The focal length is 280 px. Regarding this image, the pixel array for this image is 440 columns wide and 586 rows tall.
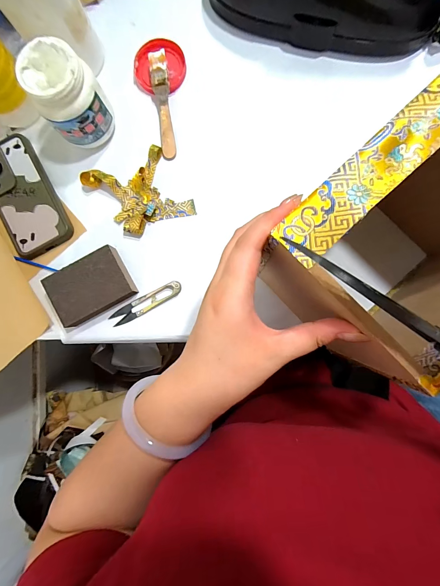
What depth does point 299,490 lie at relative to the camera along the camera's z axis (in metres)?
0.178

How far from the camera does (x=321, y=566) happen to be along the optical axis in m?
0.145

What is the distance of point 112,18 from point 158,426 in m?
0.531

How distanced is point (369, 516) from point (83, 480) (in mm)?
251

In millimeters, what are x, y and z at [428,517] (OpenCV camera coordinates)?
(115, 124, 152)

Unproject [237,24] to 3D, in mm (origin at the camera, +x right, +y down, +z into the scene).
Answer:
(24, -369, 377)

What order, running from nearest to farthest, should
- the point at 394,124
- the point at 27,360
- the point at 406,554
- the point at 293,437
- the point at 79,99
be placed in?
the point at 406,554, the point at 394,124, the point at 293,437, the point at 79,99, the point at 27,360

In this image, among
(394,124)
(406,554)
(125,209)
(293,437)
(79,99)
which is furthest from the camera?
(125,209)

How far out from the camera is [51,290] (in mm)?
344

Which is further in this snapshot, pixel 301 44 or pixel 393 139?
pixel 301 44

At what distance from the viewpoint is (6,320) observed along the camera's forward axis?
380mm

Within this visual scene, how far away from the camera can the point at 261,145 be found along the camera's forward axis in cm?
37.3

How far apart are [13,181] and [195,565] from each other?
457 millimetres

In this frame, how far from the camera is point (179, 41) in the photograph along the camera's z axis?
0.381 meters

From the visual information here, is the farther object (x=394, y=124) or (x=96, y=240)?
(x=96, y=240)

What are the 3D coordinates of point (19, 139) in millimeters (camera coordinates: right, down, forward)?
(-273, -210, 376)

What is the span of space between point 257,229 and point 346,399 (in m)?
0.247

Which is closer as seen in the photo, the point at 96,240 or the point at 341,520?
the point at 341,520

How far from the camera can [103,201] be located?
37.2 centimetres

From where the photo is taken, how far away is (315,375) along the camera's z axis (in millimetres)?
434

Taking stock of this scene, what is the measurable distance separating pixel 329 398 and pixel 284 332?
0.183 metres

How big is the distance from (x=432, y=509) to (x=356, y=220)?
6.68 inches

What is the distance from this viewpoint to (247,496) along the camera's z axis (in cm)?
18.1
